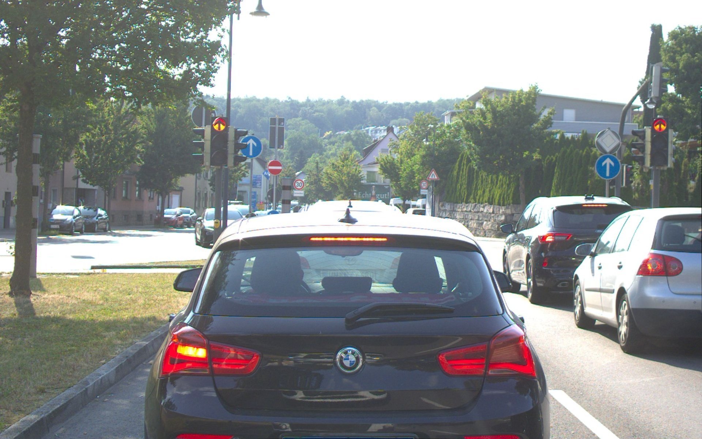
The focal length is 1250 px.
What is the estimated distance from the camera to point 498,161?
203 ft

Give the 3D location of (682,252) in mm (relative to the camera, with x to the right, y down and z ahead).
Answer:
(3213, 354, 12056)

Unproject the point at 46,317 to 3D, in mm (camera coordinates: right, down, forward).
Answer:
(-3522, 1188, 14611)

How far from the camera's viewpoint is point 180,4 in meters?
16.4

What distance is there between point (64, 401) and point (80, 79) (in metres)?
8.44

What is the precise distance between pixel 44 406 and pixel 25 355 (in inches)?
105

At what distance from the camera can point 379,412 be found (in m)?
4.86

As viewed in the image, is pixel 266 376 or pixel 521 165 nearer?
pixel 266 376

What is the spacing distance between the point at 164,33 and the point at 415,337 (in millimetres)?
12029

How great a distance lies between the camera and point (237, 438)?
15.7ft

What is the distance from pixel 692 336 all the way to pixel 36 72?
341 inches

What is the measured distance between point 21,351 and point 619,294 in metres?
6.19

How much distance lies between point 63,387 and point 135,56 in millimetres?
8995

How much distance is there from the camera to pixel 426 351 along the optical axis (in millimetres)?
4842

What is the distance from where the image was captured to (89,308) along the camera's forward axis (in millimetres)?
16178

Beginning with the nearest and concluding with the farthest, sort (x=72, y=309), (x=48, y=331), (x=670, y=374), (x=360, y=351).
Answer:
(x=360, y=351), (x=670, y=374), (x=48, y=331), (x=72, y=309)

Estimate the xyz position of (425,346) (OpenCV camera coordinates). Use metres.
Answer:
(0.30, 0.51, 4.88)

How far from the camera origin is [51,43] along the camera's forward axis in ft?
50.7

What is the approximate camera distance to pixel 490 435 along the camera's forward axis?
15.8 ft

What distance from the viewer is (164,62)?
53.2 feet

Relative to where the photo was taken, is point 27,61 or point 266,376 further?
point 27,61

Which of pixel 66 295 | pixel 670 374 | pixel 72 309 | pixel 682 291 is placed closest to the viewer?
pixel 670 374

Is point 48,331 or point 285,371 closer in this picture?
point 285,371
